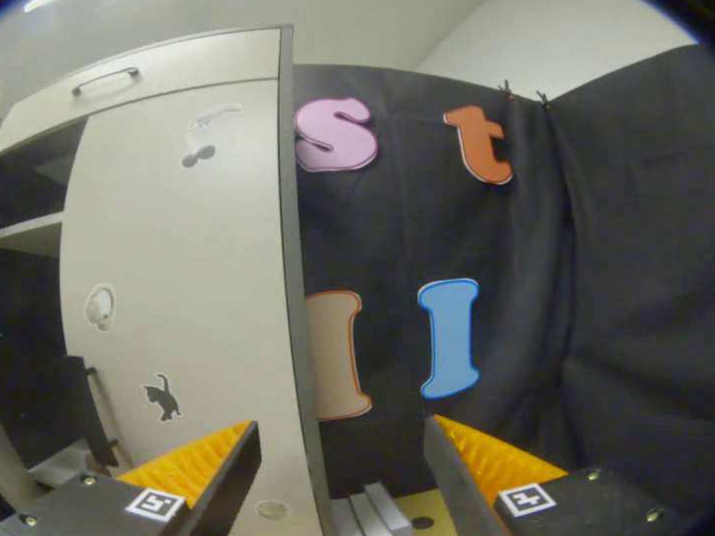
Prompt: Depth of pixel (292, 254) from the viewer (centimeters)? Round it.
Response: ~28 cm

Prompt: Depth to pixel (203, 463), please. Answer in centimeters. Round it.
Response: ~9 cm

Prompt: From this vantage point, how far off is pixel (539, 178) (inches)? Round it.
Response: ~29 in

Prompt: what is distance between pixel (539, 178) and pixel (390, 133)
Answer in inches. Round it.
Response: ~17 in

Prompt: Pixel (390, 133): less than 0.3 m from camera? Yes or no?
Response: No

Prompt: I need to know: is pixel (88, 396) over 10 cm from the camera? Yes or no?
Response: Yes

